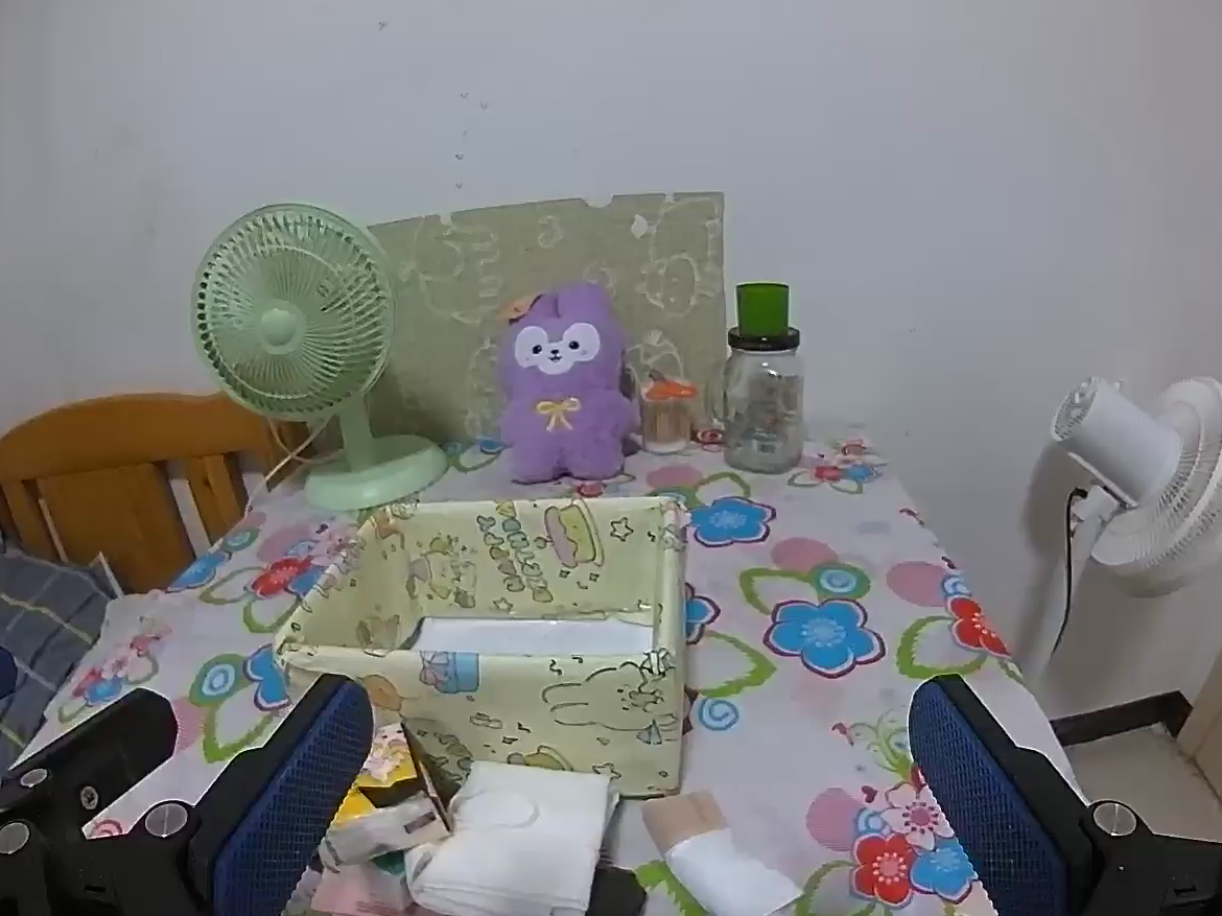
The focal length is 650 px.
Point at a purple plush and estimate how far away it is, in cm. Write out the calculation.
Location: (568, 419)
Endpoints: (502, 384), (621, 379)
Size in the image = sqrt((621 - 502)^2 + (384 - 379)^2) = 119 px
Actual size: about 12.5 cm
Distance = focal length * actual size / size in the image = 650 * 12.5 / 119 = 68.3 cm
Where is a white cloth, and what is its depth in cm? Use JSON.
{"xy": [521, 858], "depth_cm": 21.6}
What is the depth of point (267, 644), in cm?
41.7
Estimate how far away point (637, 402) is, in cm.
71.4
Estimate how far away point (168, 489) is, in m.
0.817
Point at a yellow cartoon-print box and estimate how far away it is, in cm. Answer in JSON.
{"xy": [608, 561], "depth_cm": 39.8}
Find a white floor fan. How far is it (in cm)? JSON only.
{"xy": [1177, 471], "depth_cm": 54.3}
